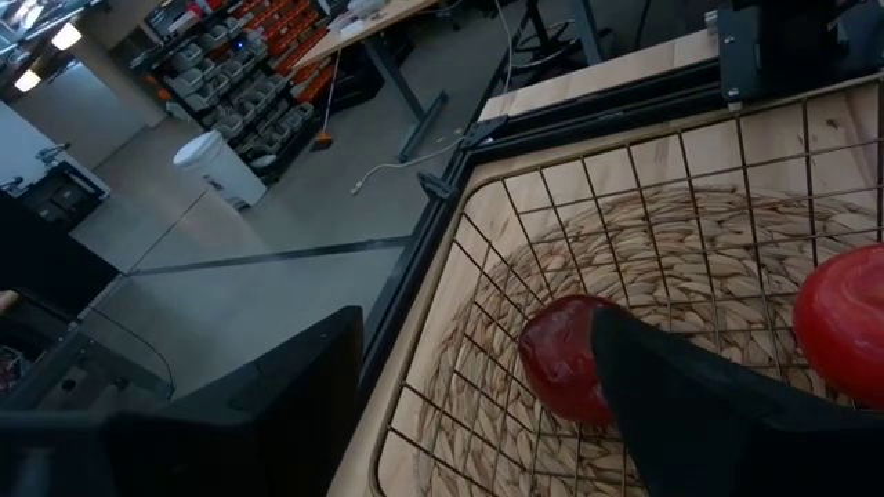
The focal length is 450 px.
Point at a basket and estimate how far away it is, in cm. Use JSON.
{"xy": [683, 221], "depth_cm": 37.3}
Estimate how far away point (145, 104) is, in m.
4.552
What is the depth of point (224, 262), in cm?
310.6
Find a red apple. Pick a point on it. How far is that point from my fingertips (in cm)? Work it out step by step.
Where the fingertips would meet: at (486, 330), depth ≈ 11.0 cm
Red apple: at (557, 358), depth ≈ 26.1 cm
Forward = object depth - fingertip depth = 26.1 - 11.0 = 15.1 cm
Right of the fingertips ≈ 5.6 cm
Down from the fingertips ≈ 4.3 cm
Distance = √(forward² + right² + down²) = √(15.1² + 5.6² + 4.3²) = 16.7 cm
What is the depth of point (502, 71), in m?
3.063
